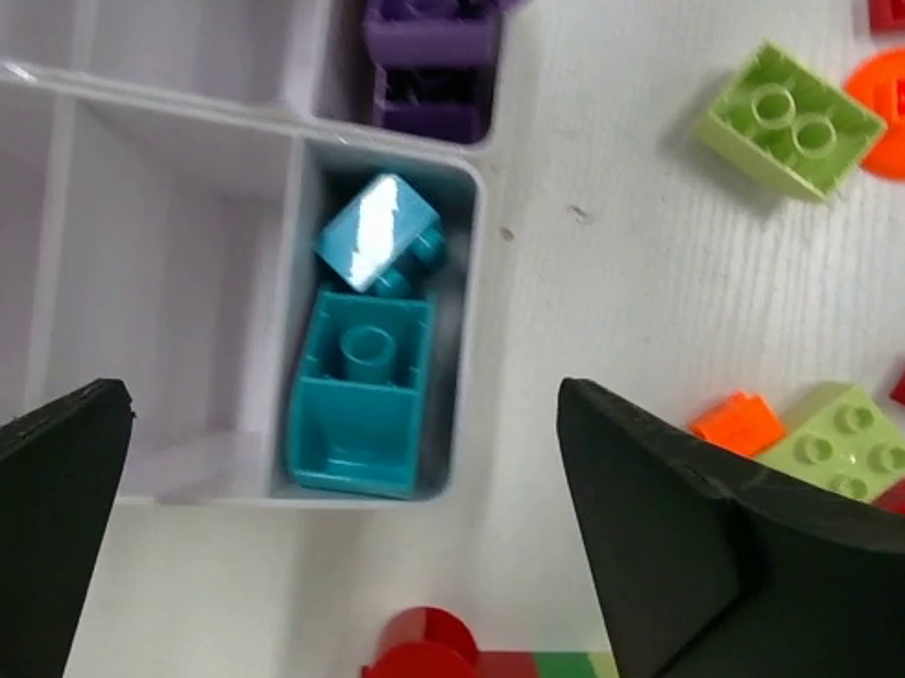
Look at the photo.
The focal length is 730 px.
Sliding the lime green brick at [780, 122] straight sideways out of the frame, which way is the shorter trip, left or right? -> right
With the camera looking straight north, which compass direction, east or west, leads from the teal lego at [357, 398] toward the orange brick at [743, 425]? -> east
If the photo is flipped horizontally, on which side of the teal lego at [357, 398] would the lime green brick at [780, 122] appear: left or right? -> left
